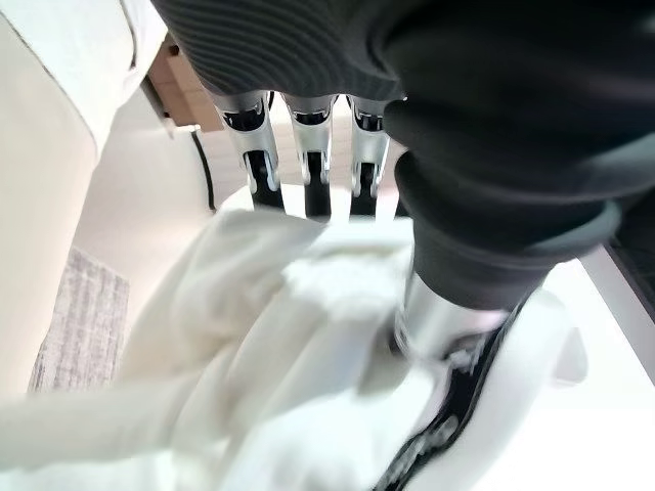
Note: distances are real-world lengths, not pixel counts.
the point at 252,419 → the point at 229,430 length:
8 millimetres
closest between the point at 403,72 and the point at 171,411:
The point at 403,72
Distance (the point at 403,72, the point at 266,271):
85 millimetres
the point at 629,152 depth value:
37 millimetres
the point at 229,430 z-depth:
97 millimetres
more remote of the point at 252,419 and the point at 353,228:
The point at 353,228
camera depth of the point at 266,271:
119 millimetres
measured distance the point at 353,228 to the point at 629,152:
104 millimetres
